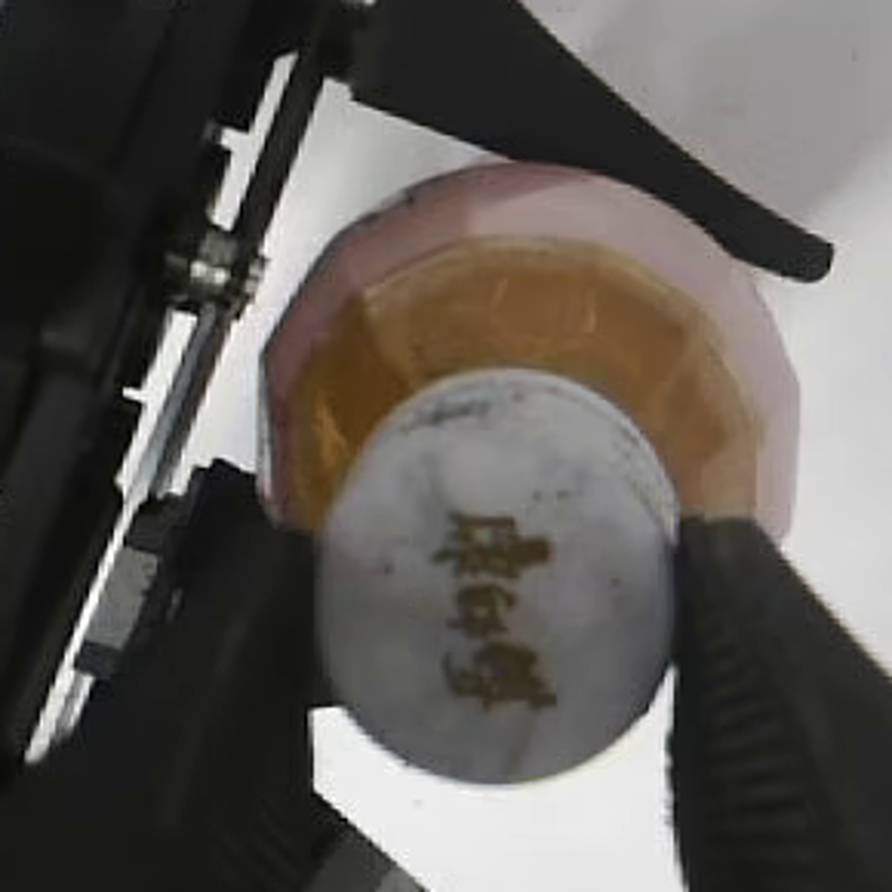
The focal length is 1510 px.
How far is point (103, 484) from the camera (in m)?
0.185
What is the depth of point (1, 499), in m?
0.173
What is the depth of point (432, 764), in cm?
11.3
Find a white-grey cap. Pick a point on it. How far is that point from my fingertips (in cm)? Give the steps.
Where the fingertips would meet: pixel (501, 640), depth: about 12.1 cm
White-grey cap: pixel (502, 518), depth: about 11.1 cm
Ahead = object depth - fingertip depth = 11.1 - 12.1 = -1.0 cm
Right of the fingertips: about 0.0 cm
Down from the fingertips: about -1.1 cm
Straight-line distance = sqrt(ahead^2 + right^2 + down^2) = sqrt((-1.0)^2 + 0.0^2 + (-1.1)^2) = 1.5 cm
